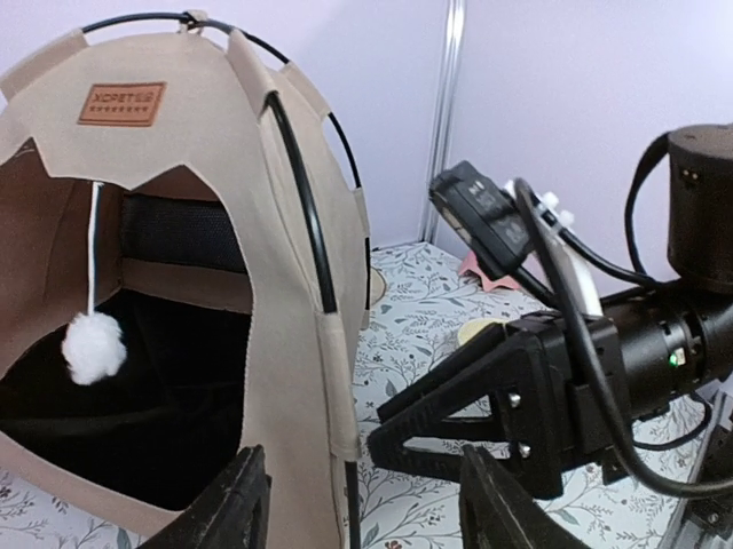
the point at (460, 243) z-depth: 0.891 metres.
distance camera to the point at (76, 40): 0.178 metres.
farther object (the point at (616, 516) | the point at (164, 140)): The point at (616, 516).
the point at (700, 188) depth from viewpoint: 0.107 metres.
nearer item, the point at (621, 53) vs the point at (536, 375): The point at (536, 375).
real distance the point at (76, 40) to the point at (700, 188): 0.345 metres.
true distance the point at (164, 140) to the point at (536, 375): 0.199 metres.
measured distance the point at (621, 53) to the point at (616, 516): 0.664 metres.
